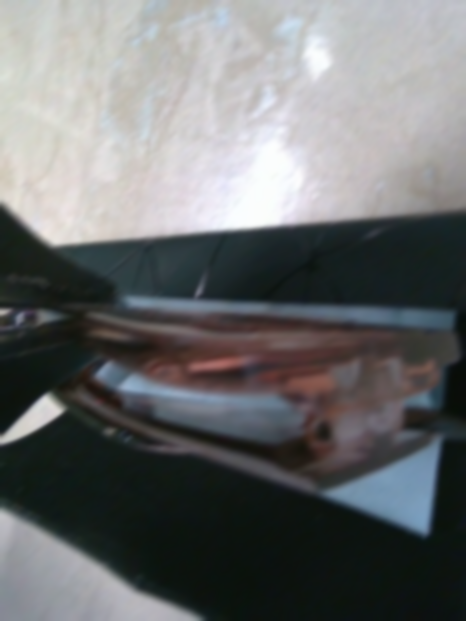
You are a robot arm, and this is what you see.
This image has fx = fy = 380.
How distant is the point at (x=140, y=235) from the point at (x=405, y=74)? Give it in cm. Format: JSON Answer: {"result_cm": 10.4}
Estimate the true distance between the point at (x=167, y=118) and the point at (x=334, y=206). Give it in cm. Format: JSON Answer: {"result_cm": 7.5}
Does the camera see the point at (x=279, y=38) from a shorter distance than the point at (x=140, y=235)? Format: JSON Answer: {"result": true}
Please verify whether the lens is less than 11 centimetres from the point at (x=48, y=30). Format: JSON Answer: {"result": false}
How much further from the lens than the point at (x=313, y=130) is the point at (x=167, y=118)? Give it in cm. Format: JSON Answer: {"result_cm": 3.1}
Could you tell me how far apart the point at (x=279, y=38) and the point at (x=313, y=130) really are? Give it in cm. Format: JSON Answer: {"result_cm": 3.2}
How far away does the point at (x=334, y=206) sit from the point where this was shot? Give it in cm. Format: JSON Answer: {"result_cm": 10.8}
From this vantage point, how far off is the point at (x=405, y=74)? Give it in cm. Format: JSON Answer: {"result_cm": 9.5}
